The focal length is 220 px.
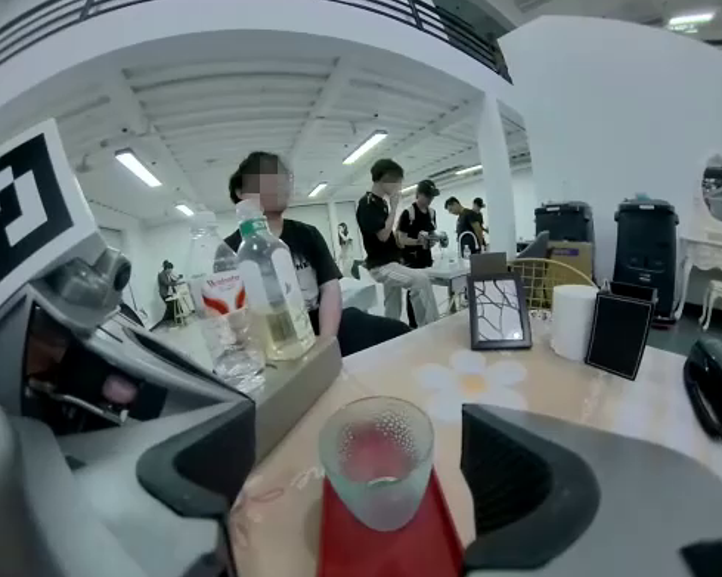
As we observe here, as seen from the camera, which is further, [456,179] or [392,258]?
[456,179]

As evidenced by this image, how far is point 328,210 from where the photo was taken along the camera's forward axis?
3.991m

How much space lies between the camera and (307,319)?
0.339 metres

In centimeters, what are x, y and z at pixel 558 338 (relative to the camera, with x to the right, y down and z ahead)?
(32.3, 8.1, 28.9)

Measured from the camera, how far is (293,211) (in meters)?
3.866

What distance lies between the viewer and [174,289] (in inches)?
129.04

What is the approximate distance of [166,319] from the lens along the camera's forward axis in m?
3.257

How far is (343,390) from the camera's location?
327 mm

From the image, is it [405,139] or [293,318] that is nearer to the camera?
[293,318]

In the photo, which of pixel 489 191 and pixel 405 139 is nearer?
pixel 489 191

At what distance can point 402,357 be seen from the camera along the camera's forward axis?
0.392 meters

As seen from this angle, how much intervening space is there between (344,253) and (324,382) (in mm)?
3489

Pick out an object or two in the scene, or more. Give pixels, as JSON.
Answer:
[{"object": "clear dimpled glass cup", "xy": [378, 462]}, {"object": "small red tray", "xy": [393, 570]}]

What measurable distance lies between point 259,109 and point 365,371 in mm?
2469

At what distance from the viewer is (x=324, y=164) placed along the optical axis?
3.217m

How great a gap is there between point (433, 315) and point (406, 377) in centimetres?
139.0

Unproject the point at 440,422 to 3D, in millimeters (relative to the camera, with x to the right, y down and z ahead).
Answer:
(96, 159, 232)

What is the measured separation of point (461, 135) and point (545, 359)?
3.392 metres
